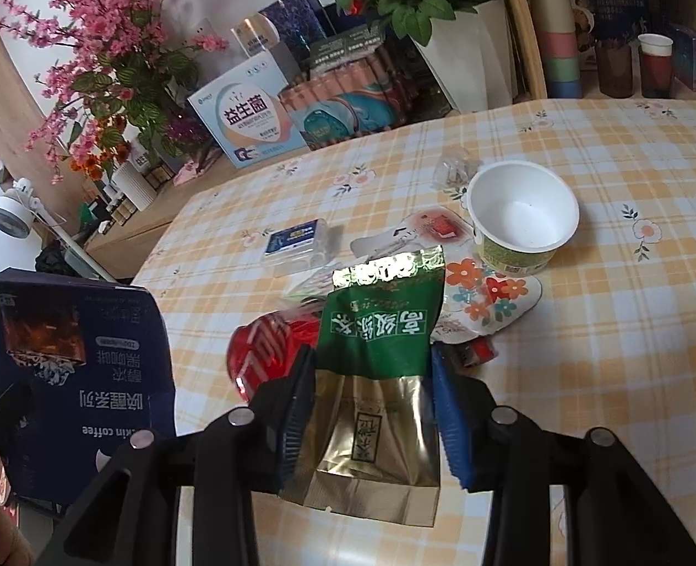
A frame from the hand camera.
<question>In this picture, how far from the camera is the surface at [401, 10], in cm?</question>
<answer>33.2 cm</answer>
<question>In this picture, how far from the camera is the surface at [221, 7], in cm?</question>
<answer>68.8 cm</answer>
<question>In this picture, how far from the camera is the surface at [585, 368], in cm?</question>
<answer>18.1 cm</answer>
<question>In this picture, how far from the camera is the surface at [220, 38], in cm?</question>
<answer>65.7 cm</answer>
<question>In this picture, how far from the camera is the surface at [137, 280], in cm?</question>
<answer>60.4 cm</answer>
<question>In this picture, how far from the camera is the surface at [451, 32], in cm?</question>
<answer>36.6 cm</answer>
